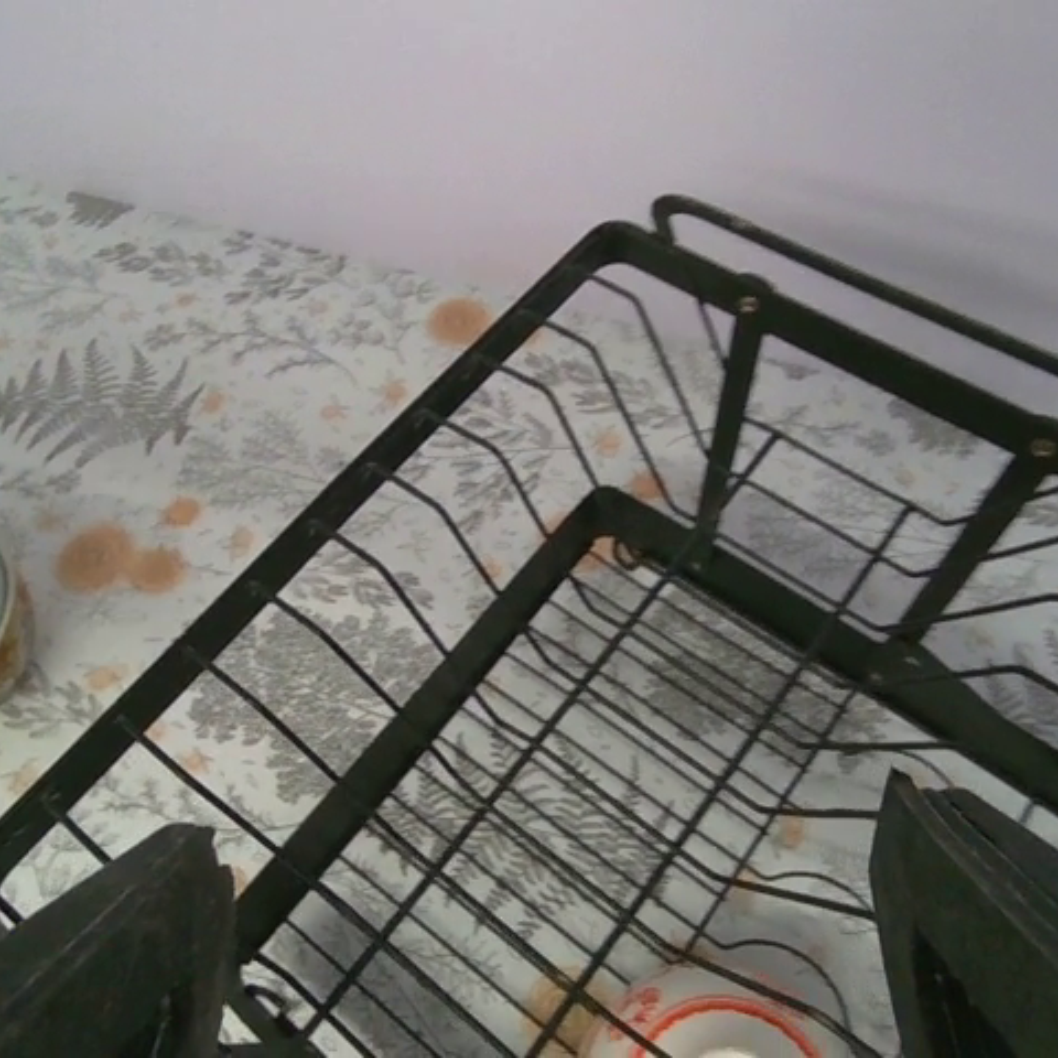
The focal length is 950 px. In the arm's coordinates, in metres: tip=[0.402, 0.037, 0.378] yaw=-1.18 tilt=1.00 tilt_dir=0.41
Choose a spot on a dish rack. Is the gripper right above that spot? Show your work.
Dish rack: at (583, 530)
Going straight down, the gripper lands: below the picture
Offset right in the picture ≈ 0.004 m
Offset up in the picture ≈ 0.231 m
Picture right, in the arm's axes = (cos(yaw), sin(yaw)) = (cos(-1.18), sin(-1.18)) = (0.381, -0.925)
Picture up, in the arm's axes = (-sin(yaw), cos(yaw)) = (0.925, 0.381)
Move = offset right × picture right + offset up × picture up = 0.004 × (0.381, -0.925) + 0.231 × (0.925, 0.381) = (0.215, 0.084) m
New position = tip + move = (0.402, 0.037) + (0.215, 0.084) = (0.617, 0.121) m
Length of the move = √(0.215² + 0.084²) = 0.231 m
Lined up (within 0.02 m)? 0.231 ≥ 0.02, so no
